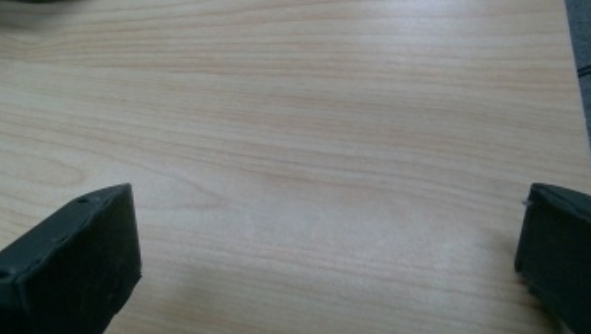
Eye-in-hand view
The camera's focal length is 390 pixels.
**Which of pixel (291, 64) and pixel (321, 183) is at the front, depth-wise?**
pixel (321, 183)

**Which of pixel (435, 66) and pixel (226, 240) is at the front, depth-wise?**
pixel (226, 240)

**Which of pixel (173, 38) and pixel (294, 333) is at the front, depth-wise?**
pixel (294, 333)

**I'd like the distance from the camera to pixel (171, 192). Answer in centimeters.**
12.0 cm

